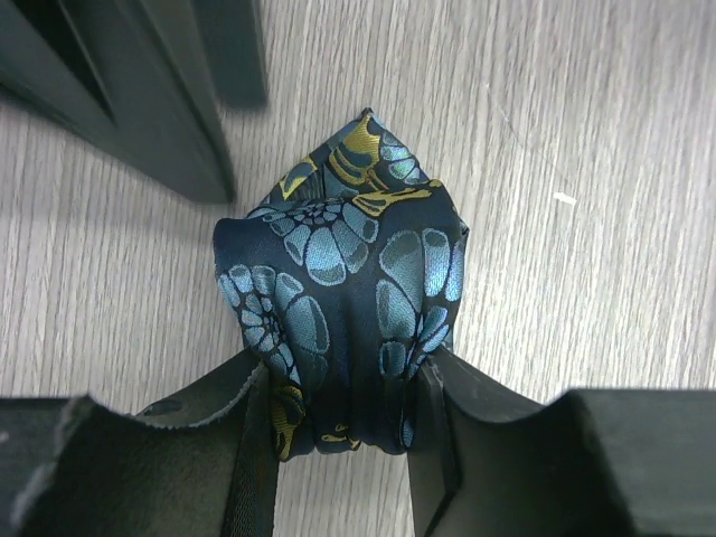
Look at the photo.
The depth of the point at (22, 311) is 0.162 m.
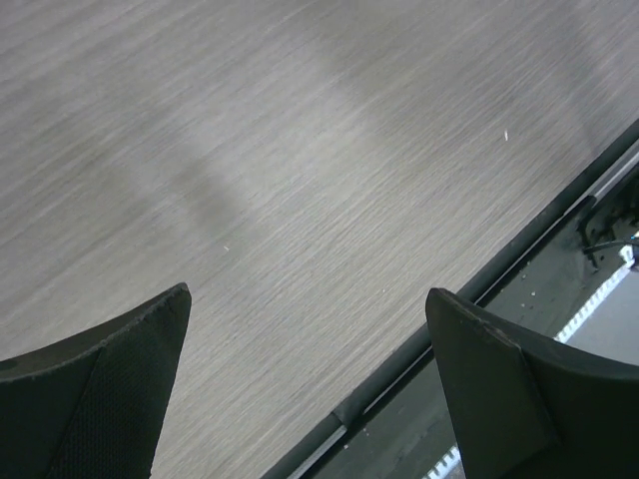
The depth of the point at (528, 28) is 0.367 m.
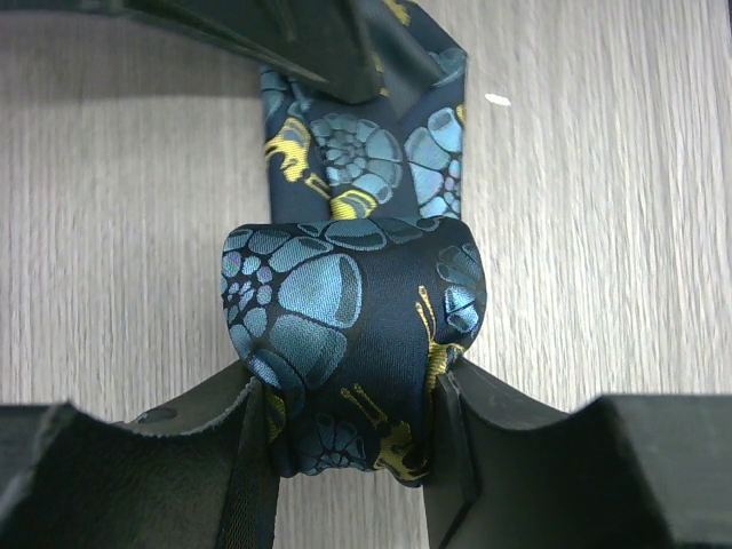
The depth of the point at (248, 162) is 0.168 m.
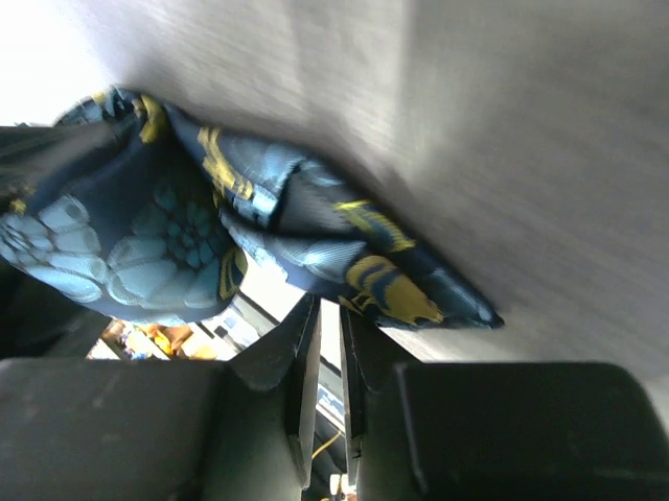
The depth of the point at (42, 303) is 0.150 m.
